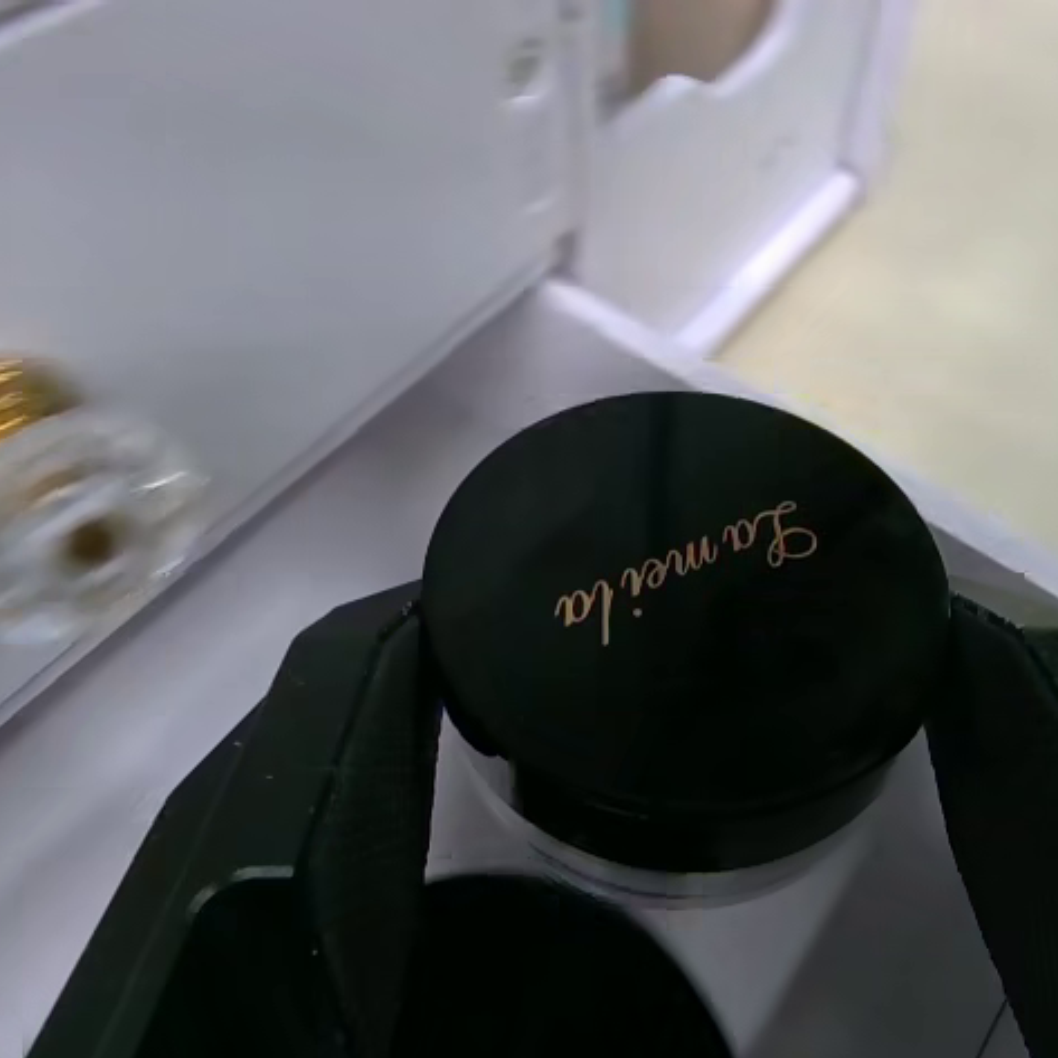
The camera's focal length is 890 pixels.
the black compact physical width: 4.7 centimeters
